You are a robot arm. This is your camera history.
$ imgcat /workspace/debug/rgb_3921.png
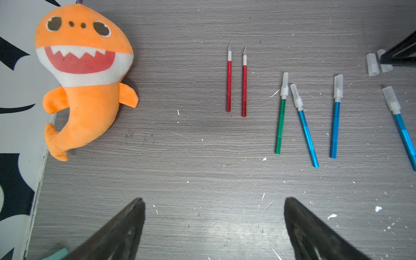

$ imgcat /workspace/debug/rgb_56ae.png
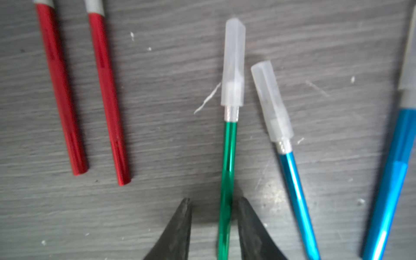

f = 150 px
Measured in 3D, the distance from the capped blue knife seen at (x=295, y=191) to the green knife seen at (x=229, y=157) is 4.3 cm.
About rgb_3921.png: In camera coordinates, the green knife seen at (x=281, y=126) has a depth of 25.9 cm.
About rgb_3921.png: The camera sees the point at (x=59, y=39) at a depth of 20.0 cm.
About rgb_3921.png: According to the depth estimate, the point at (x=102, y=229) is 6.7 cm from the camera.
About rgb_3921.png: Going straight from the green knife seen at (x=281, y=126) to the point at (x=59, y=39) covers 35.7 cm.
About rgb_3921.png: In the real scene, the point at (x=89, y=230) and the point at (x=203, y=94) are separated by 29.5 cm, point to point.
